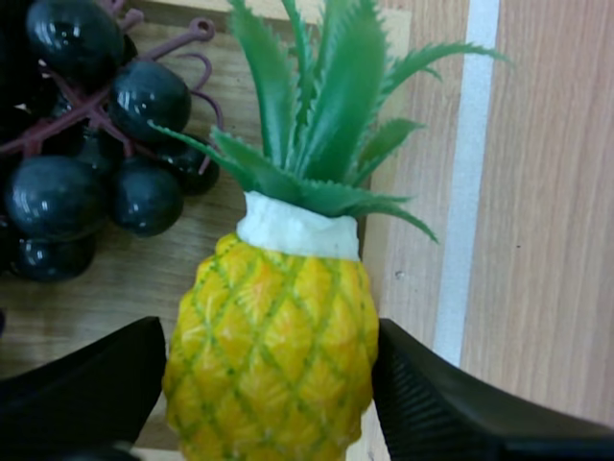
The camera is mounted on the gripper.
**Question:** How far is the grapes at (x=146, y=97) to point (x=265, y=207)? Reply in plain English.
**Answer:** Just about 1.7 inches.

**Question:** How far is the pineapple at (x=272, y=355) to point (x=455, y=374)? Reply in plain English.
**Answer:** Just about 1.5 inches.

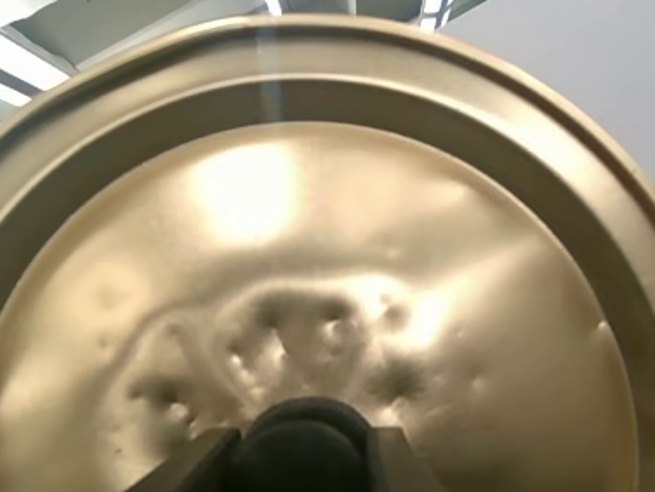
**Question:** How far is point (x=600, y=79) to point (x=306, y=487)? Reply in plain English.
**Answer:** Just about 17.6 inches.

**Question:** How far is point (x=647, y=136) to point (x=525, y=33)? Reply in plain English.
**Answer:** Just about 4.7 inches.

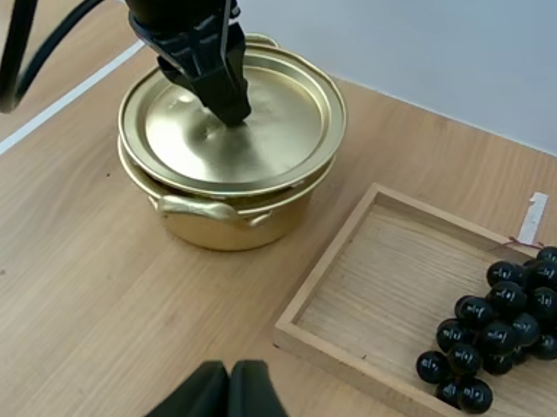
**Question:** How far is point (x=243, y=0) to point (x=349, y=99)? Reply in plain English.
**Answer:** Just about 6.1 inches.

**Question:** How far is the counter at (x=48, y=274) to the wooden tray at (x=372, y=280)? Reply in plain English.
**Answer:** Just about 9.6 inches.

